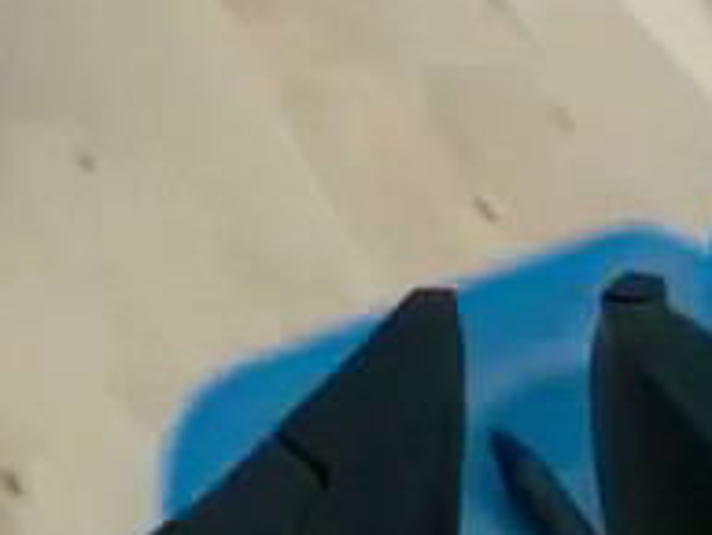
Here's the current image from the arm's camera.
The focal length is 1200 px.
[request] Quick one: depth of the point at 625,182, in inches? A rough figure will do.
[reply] 13 in
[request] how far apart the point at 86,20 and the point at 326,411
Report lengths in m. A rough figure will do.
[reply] 0.25 m
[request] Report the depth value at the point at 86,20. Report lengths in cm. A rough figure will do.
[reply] 31 cm
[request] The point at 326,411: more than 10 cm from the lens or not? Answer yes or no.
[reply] no
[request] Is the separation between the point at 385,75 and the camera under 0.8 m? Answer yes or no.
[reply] yes
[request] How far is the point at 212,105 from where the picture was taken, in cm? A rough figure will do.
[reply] 31 cm
